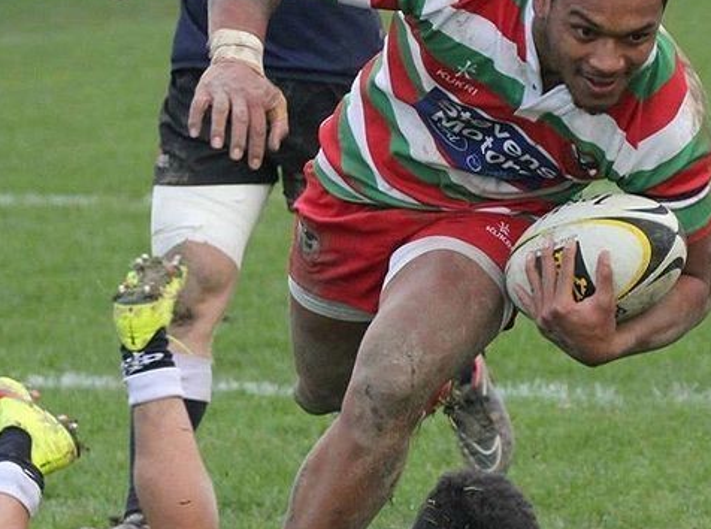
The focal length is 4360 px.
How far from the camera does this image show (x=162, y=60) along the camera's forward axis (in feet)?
125

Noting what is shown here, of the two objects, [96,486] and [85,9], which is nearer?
[96,486]

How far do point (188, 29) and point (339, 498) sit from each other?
15.2 ft

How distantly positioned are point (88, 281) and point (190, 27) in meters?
6.67

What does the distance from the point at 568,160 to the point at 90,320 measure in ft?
29.4

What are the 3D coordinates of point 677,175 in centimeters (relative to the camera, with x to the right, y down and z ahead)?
(71, -20, 959)

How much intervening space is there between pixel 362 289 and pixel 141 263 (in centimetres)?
182

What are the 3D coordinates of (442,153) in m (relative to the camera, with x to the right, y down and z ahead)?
(0.20, -0.26, 10.01)

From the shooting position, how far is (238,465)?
13960 millimetres

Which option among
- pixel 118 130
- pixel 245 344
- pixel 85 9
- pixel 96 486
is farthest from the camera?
pixel 85 9

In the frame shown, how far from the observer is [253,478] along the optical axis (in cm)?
1366

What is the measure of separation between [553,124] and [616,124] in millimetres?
179

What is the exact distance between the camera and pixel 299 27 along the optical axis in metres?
13.6

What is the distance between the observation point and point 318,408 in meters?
11.9

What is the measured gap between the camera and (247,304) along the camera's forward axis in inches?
752

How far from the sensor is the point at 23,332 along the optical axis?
18062mm

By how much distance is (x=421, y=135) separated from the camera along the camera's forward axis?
33.0ft

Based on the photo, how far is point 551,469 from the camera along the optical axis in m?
13.6

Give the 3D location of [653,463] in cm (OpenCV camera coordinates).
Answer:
(93, 62, 1360)

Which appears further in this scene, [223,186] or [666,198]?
[223,186]

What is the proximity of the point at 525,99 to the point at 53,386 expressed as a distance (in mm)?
7000

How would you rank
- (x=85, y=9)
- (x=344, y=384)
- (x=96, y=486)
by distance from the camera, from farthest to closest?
1. (x=85, y=9)
2. (x=96, y=486)
3. (x=344, y=384)

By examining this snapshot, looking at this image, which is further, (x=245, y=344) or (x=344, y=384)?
(x=245, y=344)
